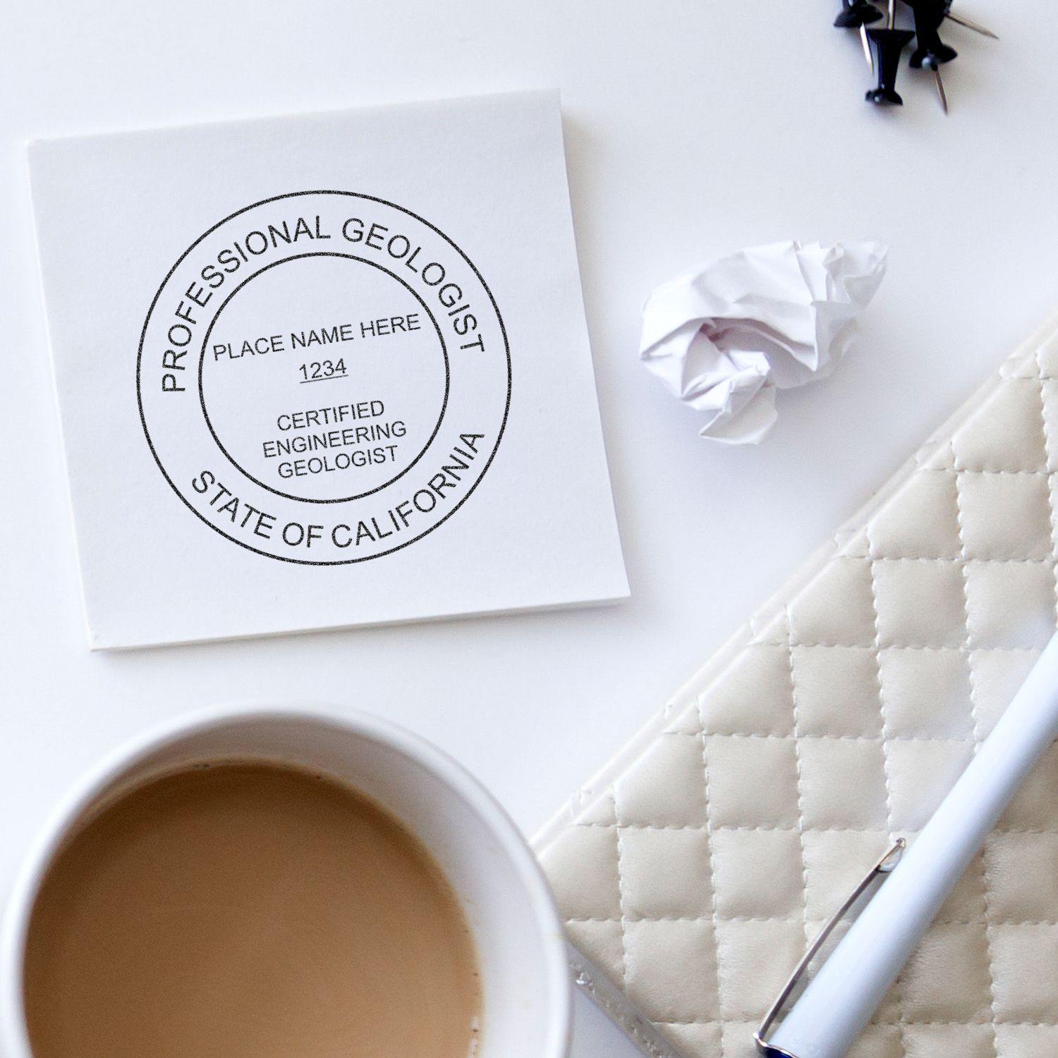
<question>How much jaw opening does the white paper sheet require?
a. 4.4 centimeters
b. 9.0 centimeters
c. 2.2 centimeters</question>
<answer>b. 9.0 centimeters</answer>
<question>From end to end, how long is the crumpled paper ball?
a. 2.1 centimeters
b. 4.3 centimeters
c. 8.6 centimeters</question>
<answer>b. 4.3 centimeters</answer>
